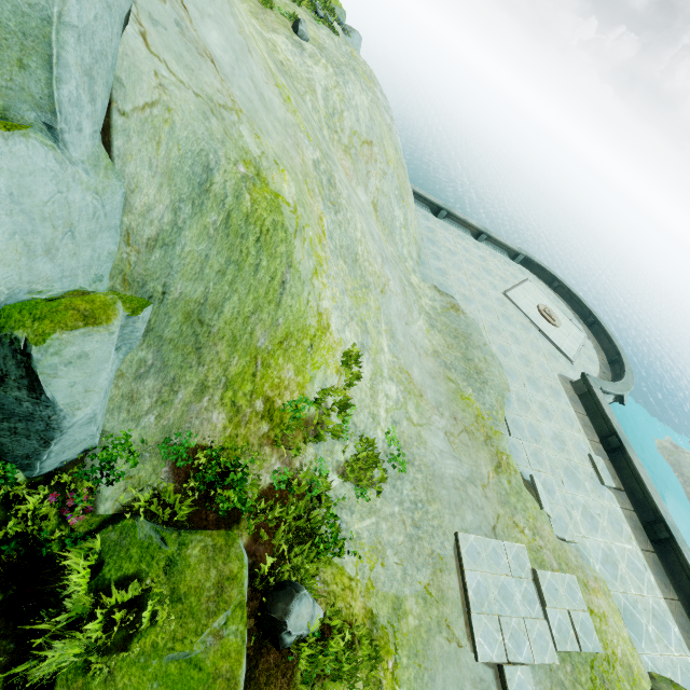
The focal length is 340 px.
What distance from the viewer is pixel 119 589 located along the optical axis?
14.2 feet

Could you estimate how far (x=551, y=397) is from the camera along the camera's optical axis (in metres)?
16.6

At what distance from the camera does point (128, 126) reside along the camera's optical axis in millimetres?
3920

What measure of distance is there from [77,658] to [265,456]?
3.48 metres

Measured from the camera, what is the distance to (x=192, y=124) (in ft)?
13.9

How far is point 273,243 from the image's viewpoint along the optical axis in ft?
17.4

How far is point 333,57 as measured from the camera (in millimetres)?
12883

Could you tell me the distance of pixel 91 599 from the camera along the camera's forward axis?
390cm

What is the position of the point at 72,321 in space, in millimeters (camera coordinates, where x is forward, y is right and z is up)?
(3490, -2754, 235)

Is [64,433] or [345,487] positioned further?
[345,487]

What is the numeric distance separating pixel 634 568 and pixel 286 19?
2252 cm

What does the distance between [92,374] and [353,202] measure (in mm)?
8149

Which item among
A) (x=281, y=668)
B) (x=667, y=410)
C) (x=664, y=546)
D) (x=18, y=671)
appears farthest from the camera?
(x=667, y=410)

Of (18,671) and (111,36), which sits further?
(18,671)

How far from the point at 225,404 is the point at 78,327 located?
9.40ft

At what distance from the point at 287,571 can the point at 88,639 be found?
107 inches

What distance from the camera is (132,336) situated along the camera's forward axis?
194 inches

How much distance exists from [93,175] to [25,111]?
815 mm

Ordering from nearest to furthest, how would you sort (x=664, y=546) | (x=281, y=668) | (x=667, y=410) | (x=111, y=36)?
1. (x=111, y=36)
2. (x=281, y=668)
3. (x=664, y=546)
4. (x=667, y=410)

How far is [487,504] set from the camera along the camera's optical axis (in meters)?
9.80

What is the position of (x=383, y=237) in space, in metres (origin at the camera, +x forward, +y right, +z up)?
(14.18, 1.57, 4.41)

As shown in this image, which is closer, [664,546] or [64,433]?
[64,433]

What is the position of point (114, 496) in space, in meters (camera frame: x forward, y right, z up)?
(5.35, -3.57, -2.35)
